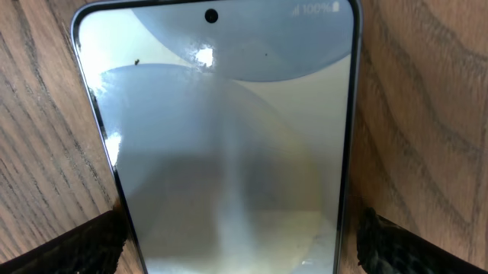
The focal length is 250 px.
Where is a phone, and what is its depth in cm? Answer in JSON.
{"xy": [221, 77], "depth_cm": 6.8}
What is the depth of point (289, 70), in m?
0.07
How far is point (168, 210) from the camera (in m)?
0.09
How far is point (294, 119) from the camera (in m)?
0.07
